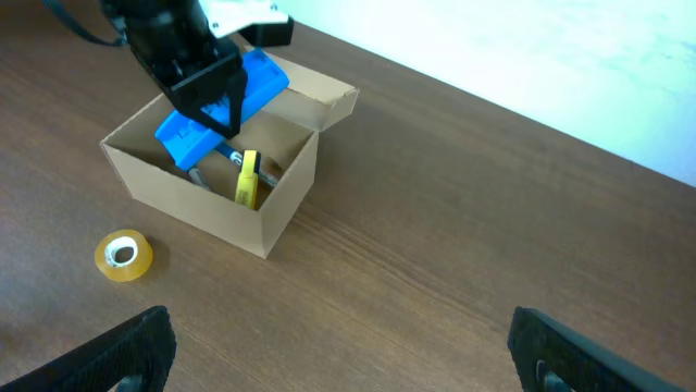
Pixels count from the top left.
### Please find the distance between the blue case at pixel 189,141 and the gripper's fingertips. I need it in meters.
around 0.325 meters

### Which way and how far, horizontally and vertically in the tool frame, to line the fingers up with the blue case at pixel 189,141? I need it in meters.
0.162 meters to the left, then 0.029 meters down

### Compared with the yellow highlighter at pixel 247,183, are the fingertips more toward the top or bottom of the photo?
bottom

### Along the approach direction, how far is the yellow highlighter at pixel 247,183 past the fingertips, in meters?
around 0.340 meters

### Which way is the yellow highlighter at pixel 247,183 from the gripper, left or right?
left

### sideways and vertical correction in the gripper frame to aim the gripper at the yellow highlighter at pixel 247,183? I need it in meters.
0.126 meters to the left, then 0.101 meters down

